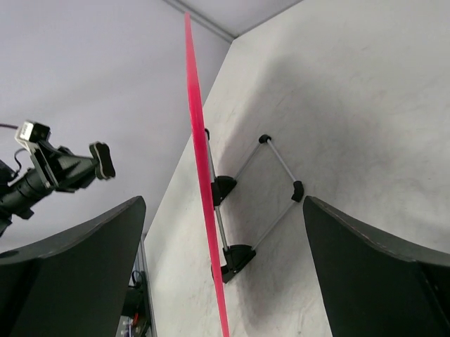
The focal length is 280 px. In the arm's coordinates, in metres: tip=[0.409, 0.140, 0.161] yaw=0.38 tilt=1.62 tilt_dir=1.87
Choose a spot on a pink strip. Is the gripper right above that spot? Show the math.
Pink strip: at (199, 136)
Where the gripper would land: (389, 270)
Gap right in the image ≈ 0.017 m (as if seen from straight overhead; perspective puts the point's pixel left of the landing spot)
Gap up in the image ≈ 0.023 m
Image right, in the arm's axes = (cos(yaw), sin(yaw)) = (cos(0.38), sin(0.38)) = (0.929, 0.371)
Image up, in the arm's axes = (-sin(yaw), cos(yaw)) = (-0.371, 0.929)
Move = gap right * image right + gap up * image up = 0.017 * (0.929, 0.371) + 0.023 * (-0.371, 0.929) = (0.007, 0.028) m
New position = tip + move = (0.409, 0.140) + (0.007, 0.028) = (0.416, 0.168) m
Distance to move = sqrt(0.007^2 + 0.028^2) = 0.029 m
Lined up (within 0.02 m)? 0.029 >= 0.02, so no
